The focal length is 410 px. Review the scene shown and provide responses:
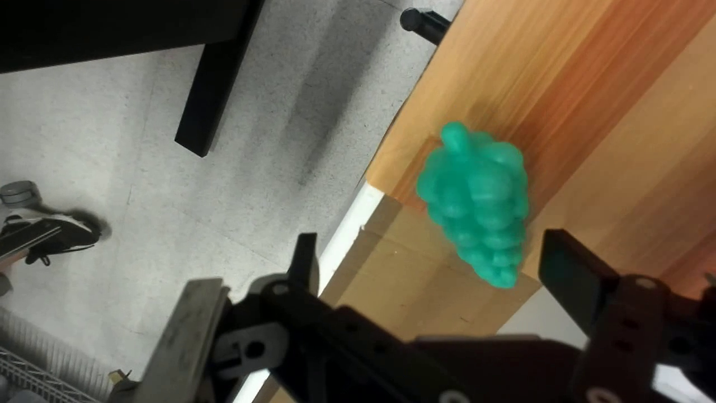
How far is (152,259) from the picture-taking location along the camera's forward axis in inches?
42.01

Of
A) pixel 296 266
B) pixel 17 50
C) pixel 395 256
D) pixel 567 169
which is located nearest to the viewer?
pixel 296 266

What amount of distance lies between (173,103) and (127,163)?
0.209m

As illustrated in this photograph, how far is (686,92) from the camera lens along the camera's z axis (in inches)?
6.02

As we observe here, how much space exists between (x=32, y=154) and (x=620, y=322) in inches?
49.83

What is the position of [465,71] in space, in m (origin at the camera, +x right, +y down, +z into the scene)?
(0.044, -0.054, 0.169)

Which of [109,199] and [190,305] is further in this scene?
[109,199]

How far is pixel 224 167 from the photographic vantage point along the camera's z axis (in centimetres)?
90.4

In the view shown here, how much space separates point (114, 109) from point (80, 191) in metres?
0.261

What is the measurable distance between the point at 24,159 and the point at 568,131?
49.37 inches

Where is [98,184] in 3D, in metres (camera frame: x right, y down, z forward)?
(-0.637, -0.042, 1.003)

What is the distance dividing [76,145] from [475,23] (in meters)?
1.079

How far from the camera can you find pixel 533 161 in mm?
177

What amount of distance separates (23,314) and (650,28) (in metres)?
1.678

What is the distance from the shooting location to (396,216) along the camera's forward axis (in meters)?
0.302

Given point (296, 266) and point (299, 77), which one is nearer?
point (296, 266)

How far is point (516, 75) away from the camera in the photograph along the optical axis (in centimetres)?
16.5

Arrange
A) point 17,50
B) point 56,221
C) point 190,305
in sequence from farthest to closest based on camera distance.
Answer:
1. point 56,221
2. point 17,50
3. point 190,305

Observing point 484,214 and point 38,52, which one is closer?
point 484,214

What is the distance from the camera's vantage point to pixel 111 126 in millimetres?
926

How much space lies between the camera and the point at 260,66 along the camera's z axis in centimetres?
79.3

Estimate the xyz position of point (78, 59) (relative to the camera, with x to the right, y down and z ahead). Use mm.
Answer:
(-289, -147, 422)

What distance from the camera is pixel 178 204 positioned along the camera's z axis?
3.196ft
